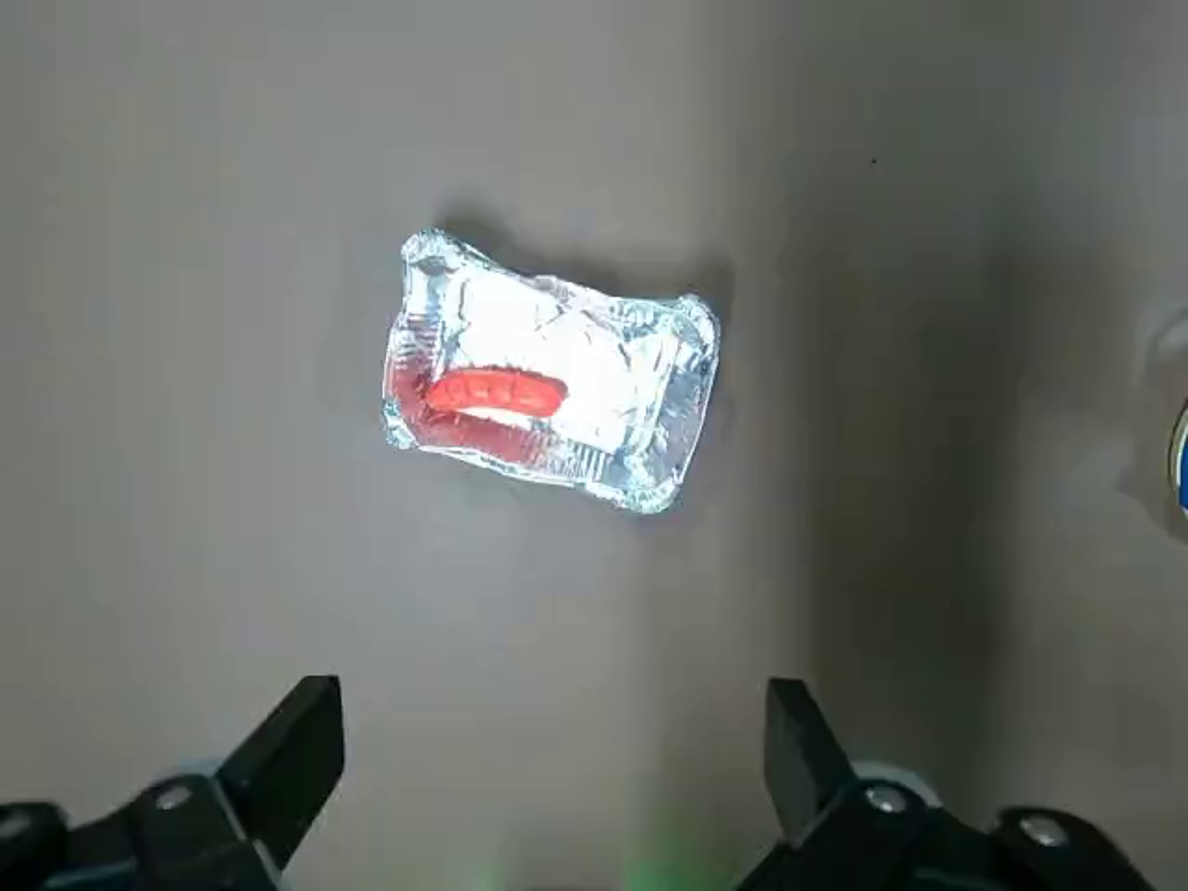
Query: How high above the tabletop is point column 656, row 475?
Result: 0.040 m
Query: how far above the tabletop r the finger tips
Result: 0.403 m
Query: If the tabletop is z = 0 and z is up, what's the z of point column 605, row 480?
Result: 0.036 m
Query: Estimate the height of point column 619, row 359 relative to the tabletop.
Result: 0.019 m
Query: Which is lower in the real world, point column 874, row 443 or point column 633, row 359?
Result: point column 874, row 443
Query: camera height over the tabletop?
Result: 0.540 m
